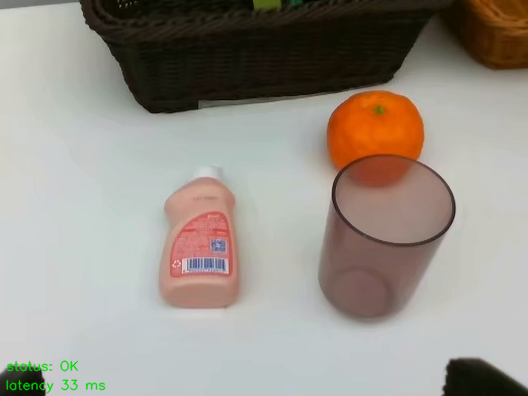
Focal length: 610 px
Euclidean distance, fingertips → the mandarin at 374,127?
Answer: 36.8cm
